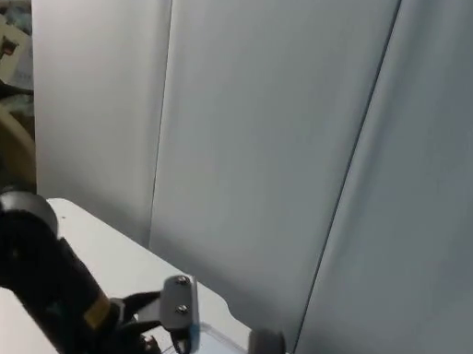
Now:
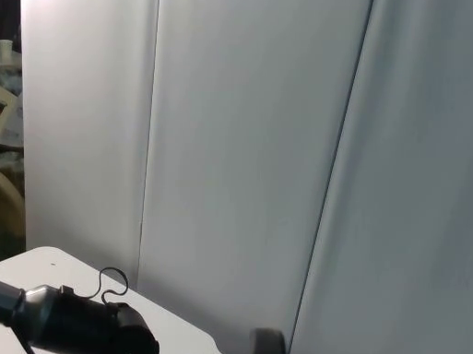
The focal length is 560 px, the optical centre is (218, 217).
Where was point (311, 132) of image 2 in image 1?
[342, 89]
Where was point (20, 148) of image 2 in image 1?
[31, 92]
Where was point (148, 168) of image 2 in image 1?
[164, 121]
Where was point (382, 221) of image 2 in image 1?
[414, 191]
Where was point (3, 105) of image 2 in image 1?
[14, 45]
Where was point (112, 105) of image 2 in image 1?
[127, 51]
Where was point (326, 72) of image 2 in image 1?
[364, 22]
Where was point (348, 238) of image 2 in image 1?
[376, 206]
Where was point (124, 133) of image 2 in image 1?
[138, 82]
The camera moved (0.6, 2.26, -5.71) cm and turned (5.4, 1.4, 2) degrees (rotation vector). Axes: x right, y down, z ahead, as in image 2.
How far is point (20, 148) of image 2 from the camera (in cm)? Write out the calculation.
In image 1: (31, 92)
Lens distortion: small
Without the rotation = (31, 92) rotated by (-5.4, -1.4, -2) degrees = (15, 152)
Parallax in x = 15 - 20 = -5 px, too small to triangulate
Depth ≈ 216.1 cm
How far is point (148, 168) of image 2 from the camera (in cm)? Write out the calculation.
In image 1: (164, 121)
Lens distortion: small
Without the rotation = (164, 121) rotated by (-5.4, -1.4, -2) degrees = (148, 177)
Parallax in y = 177 - 168 = 9 px, too small to triangulate
Depth ≈ 114.4 cm
